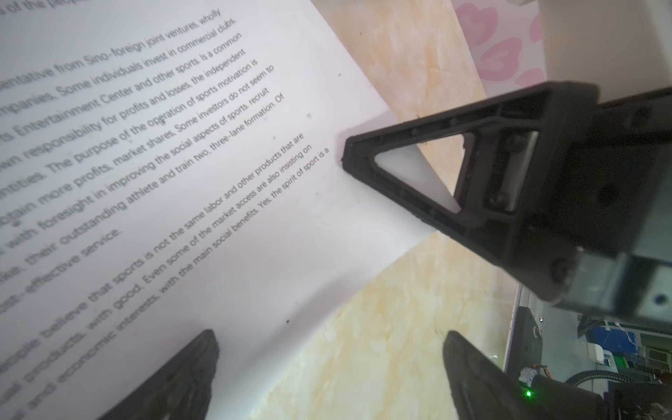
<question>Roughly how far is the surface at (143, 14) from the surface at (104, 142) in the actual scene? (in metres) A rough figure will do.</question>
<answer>0.05 metres.</answer>
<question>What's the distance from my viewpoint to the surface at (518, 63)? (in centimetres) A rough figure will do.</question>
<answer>34 centimetres.</answer>
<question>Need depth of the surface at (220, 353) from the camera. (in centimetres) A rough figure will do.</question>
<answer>10 centimetres.</answer>
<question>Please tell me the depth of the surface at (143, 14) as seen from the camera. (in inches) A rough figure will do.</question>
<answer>4 inches.</answer>
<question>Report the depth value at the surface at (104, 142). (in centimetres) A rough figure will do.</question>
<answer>8 centimetres.</answer>
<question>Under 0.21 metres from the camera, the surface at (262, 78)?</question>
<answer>Yes.</answer>
